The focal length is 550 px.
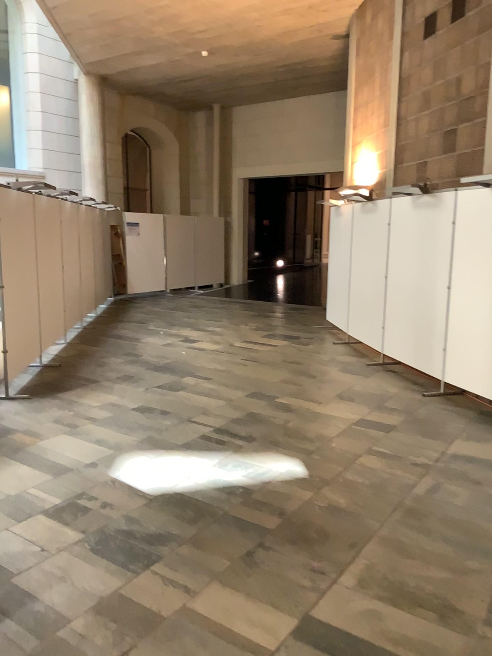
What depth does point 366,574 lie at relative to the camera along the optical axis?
2.53 meters

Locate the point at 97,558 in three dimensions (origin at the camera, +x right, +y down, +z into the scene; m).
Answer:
(-0.71, 1.14, 2.62)

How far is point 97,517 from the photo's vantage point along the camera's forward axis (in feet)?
9.82

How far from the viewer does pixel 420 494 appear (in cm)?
330

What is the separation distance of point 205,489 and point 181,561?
756 millimetres

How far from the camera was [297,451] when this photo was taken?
12.9 feet

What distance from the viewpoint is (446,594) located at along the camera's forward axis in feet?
7.86

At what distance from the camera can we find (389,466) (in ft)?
12.1

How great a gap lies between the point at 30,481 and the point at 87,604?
1311mm

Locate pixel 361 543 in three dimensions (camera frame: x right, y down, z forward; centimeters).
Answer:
(59, 113, 278)

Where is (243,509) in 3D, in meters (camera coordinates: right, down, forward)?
(-0.01, 1.08, 3.12)

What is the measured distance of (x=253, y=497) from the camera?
3.27 m

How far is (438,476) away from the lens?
3.54m

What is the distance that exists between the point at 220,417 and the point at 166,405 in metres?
0.56

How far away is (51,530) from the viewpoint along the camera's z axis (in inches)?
113

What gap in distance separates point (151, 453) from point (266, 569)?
1518 mm
